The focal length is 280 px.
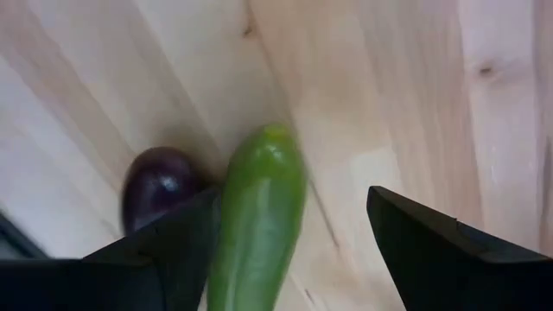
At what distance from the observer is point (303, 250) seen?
18.6 centimetres

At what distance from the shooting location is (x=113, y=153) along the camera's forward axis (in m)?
0.154

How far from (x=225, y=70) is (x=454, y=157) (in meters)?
0.134

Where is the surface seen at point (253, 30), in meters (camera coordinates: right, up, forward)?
(-0.009, 0.056, 0.128)

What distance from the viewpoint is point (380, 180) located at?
0.163m

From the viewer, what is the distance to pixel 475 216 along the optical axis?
17.5 centimetres

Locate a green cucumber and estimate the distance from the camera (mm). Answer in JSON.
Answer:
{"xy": [258, 225], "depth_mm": 128}

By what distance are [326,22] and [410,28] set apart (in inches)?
1.55

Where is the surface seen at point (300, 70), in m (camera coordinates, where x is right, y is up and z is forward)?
(0.013, 0.040, 0.136)

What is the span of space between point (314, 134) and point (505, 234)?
147mm

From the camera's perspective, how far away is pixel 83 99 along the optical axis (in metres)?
0.142

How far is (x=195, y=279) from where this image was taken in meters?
0.080

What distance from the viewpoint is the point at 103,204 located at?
0.169m

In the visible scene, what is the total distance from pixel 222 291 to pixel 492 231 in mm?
174

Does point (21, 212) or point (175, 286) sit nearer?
point (175, 286)

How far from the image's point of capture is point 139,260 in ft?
0.186

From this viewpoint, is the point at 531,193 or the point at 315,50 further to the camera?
the point at 531,193

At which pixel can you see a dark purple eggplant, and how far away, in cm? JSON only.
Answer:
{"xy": [155, 187], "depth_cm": 12.9}

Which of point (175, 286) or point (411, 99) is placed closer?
point (175, 286)
